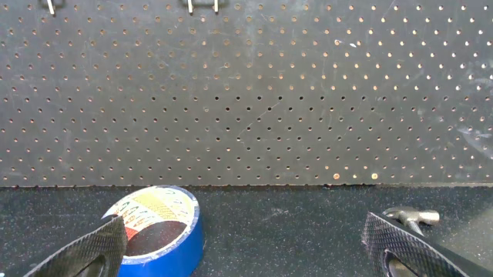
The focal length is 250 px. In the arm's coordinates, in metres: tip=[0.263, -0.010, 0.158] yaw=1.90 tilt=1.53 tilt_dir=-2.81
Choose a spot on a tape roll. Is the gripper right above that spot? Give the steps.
Tape roll: pixel (166, 224)
Spot straight below the gripper: below the picture
Error right in the picture ≈ -0.087 m
Error up in the picture ≈ 0.119 m
Picture right, in the arm's axes = (cos(yaw), sin(yaw)) = (cos(1.90), sin(1.90)) = (-0.323, 0.946)
Picture up, in the arm's axes = (-sin(yaw), cos(yaw)) = (-0.946, -0.323)
Move = error right * picture right + error up * picture up = -0.087 * (-0.323, 0.946) + 0.119 * (-0.946, -0.323) = (-0.084, -0.121) m
Target = tip + move = (0.263, -0.010) + (-0.084, -0.121) = (0.179, -0.131) m
Length of the move = sqrt((-0.084)^2 + (-0.121)^2) = 0.147 m
Lined up (within 0.02 m)? 0.147 >= 0.02, so no
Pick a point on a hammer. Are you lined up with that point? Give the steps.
Hammer: pixel (412, 218)
Spot straight below the gripper: below the picture
Error right in the picture ≈ 0.180 m
Error up in the picture ≈ 0.125 m
Picture right, in the arm's axes = (cos(yaw), sin(yaw)) = (cos(1.90), sin(1.90)) = (-0.323, 0.946)
Picture up, in the arm's axes = (-sin(yaw), cos(yaw)) = (-0.946, -0.323)
Move = error right * picture right + error up * picture up = 0.180 * (-0.323, 0.946) + 0.125 * (-0.946, -0.323) = (-0.176, 0.130) m
Target = tip + move = (0.263, -0.010) + (-0.176, 0.130) = (0.087, 0.120) m
Length of the move = sqrt((-0.176)^2 + 0.130^2) = 0.219 m
Lined up (within 0.02 m)? 0.219 >= 0.02, so no
